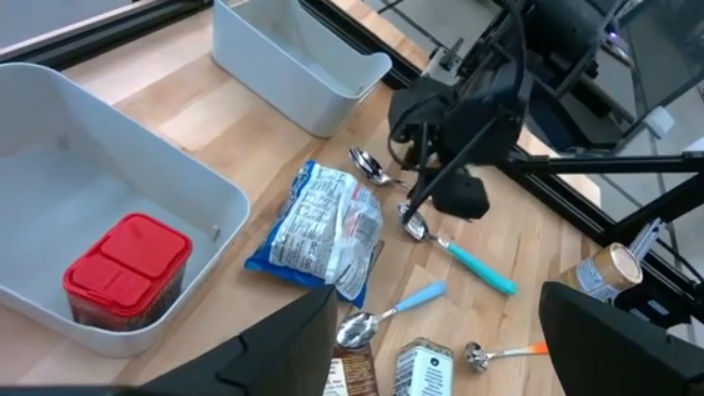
<question>Along the gripper's pointing direction, how far is the fingertip plane from the white bin near (90, 170)?
A. 433 mm
B. 245 mm
C. 767 mm</question>
<answer>B. 245 mm</answer>
<question>Along the gripper's pointing direction, how far is the fingertip plane from the red-lidded container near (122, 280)?
A. 222 mm
B. 122 mm</question>
<answer>B. 122 mm</answer>
<question>Tell me the sideways offset of the white bin near (90, 170) relative to the end effector.
A. left 281 mm
B. right 281 mm</question>
<answer>A. left 281 mm</answer>
